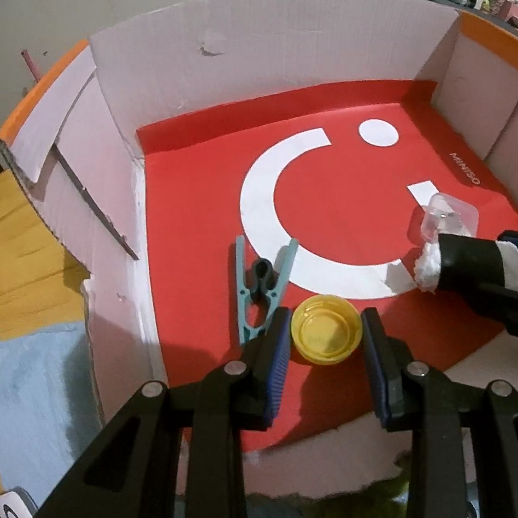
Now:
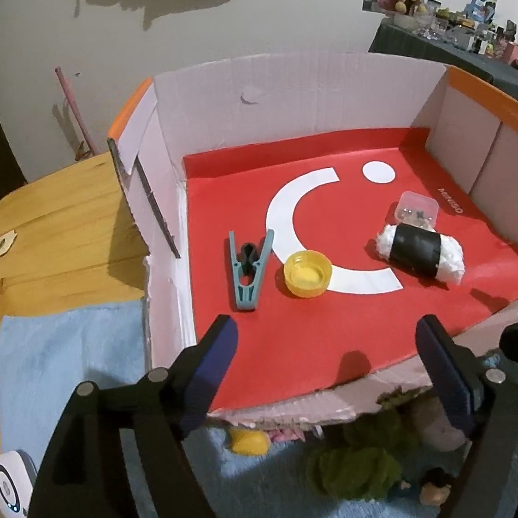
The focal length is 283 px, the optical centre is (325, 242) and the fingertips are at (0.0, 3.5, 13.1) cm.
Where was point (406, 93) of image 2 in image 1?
[409, 39]
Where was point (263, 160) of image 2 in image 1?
[234, 124]
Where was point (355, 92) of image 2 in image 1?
[347, 36]
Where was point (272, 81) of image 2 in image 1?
[237, 25]
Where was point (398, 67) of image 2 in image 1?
[399, 7]
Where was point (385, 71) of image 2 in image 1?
[381, 11]
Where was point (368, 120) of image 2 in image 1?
[362, 70]
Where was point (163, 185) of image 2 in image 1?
[108, 171]
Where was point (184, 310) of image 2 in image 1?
[147, 326]
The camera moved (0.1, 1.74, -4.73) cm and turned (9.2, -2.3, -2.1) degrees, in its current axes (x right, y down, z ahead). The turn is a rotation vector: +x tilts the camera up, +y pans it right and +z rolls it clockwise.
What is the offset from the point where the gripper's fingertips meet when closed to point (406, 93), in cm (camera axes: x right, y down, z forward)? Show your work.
Same point in image 1: (409, 39)
Lens distortion: too large to triangulate
Depth by eye ~ 24.6 cm
Right of the camera ~ 8.1 cm
Down from the camera ~ -14.8 cm
Offset = (right, down, depth) - fingertips = (8.1, -14.8, 24.6) - (0.0, 3.5, 13.1) = (8.1, -18.3, 11.5) cm
Is that point where the fingertips would close? no
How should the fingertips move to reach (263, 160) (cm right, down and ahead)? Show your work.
Same point in image 1: (234, 124)
Lens distortion: too large to triangulate
Depth by eye ~ 25.1 cm
Right of the camera ~ -5.8 cm
Down from the camera ~ -7.6 cm
Offset = (right, down, depth) - fingertips = (-5.8, -7.6, 25.1) - (0.0, 3.5, 13.1) = (-5.8, -11.1, 12.0) cm
Is that point where the fingertips would close? no
